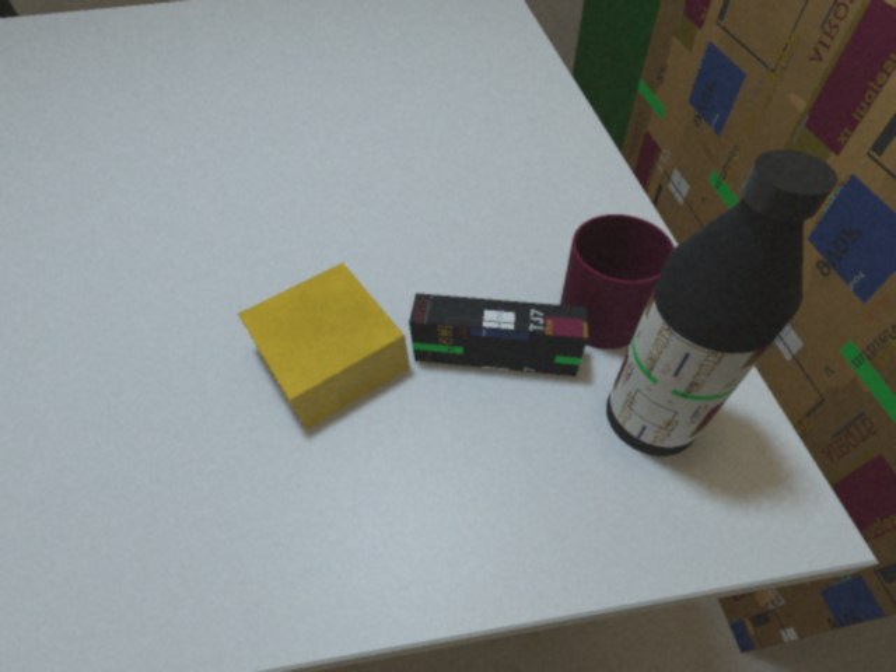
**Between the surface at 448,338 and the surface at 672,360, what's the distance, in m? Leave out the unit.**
0.154

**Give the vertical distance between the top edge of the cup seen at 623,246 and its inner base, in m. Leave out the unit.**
0.074

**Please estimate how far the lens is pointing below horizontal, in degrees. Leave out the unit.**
53

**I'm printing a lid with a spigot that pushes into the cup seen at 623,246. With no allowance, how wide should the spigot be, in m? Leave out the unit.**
0.066

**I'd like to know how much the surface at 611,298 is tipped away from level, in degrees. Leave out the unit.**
89

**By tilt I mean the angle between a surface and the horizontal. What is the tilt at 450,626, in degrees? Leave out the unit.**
0

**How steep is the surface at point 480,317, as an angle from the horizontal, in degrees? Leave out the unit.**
0

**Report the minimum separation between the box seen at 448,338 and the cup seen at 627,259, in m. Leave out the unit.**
0.005

